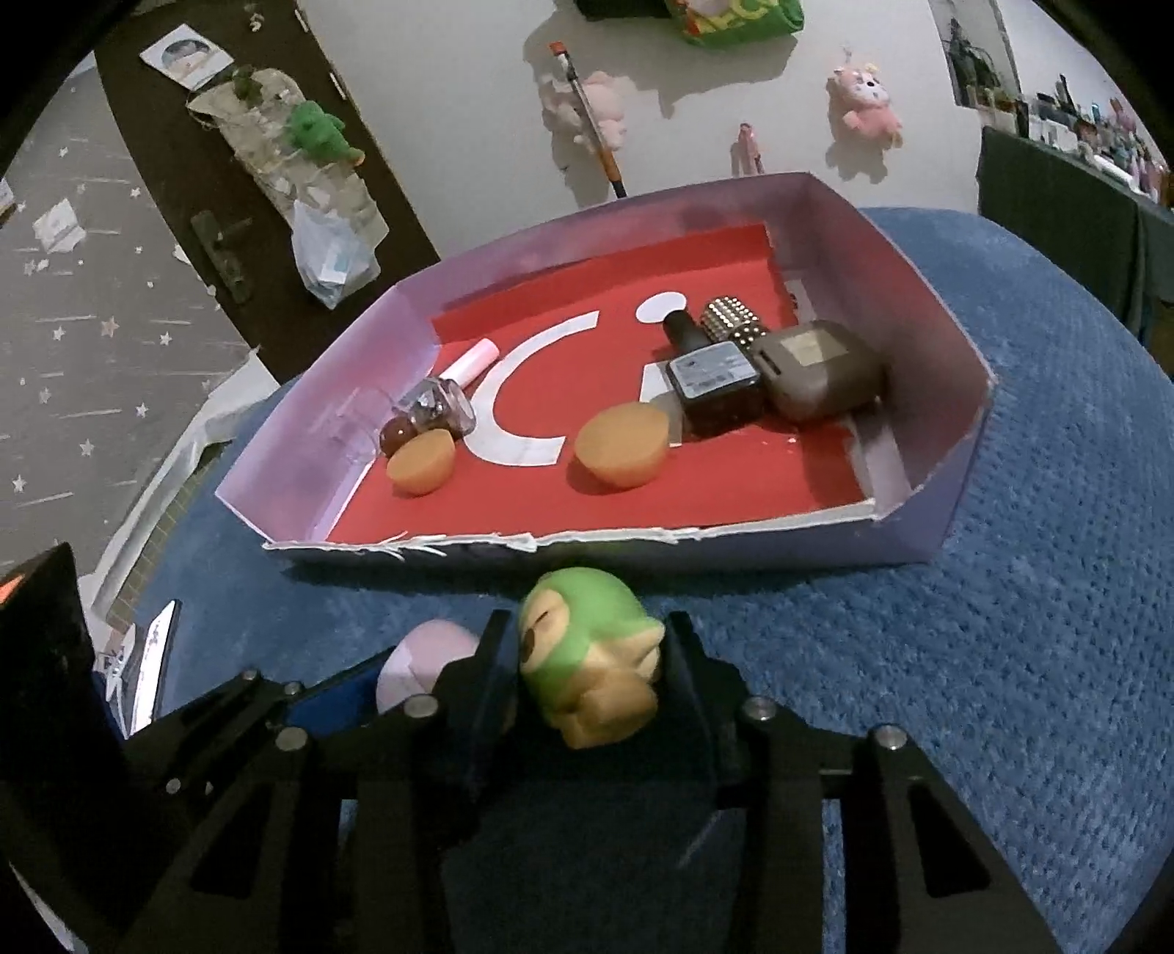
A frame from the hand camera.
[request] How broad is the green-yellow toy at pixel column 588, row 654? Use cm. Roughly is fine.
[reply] 3
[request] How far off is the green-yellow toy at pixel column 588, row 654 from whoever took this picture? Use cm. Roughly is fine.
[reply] 10
